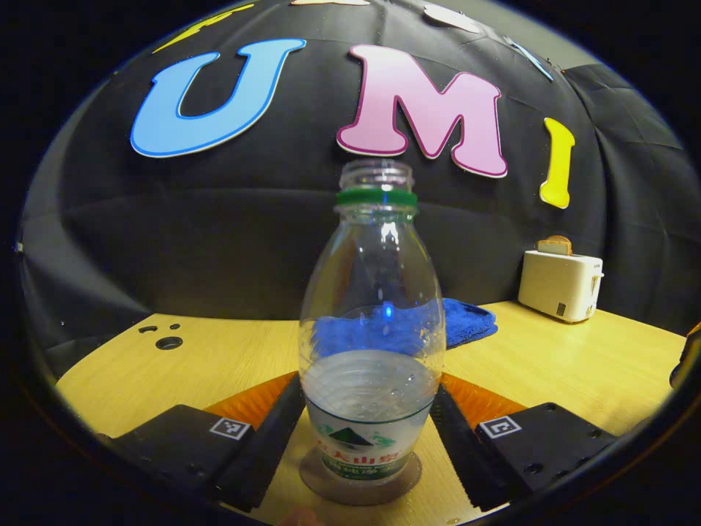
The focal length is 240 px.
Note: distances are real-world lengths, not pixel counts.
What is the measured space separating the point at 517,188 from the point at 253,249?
22.62 inches

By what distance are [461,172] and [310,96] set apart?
312mm

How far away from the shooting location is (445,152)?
14.05 inches

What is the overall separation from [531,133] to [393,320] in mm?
667

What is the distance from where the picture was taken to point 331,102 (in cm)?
29.6

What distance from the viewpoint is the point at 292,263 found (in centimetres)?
38.7

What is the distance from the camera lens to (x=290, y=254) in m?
0.381

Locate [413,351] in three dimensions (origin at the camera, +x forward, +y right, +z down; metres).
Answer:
(0.086, 0.025, 0.041)

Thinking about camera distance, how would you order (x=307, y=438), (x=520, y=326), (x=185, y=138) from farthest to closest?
1. (x=520, y=326)
2. (x=185, y=138)
3. (x=307, y=438)

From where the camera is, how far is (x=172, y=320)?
1.219ft

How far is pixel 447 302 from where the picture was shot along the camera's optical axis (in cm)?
46.3

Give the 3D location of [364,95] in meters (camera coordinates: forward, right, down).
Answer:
(0.296, 0.019, -0.320)

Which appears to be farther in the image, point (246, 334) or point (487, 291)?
point (487, 291)

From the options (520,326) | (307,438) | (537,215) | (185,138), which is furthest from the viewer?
(537,215)

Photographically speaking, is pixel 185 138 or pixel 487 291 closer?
pixel 185 138

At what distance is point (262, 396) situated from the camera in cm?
10.5

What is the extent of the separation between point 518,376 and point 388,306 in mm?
287

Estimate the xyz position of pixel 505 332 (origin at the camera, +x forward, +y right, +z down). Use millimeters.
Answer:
(349, 289, 147)

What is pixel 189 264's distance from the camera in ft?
1.152

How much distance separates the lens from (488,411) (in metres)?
0.075

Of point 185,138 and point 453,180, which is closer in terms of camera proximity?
point 185,138

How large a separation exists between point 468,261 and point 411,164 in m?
0.257

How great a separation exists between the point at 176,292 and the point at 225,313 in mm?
117
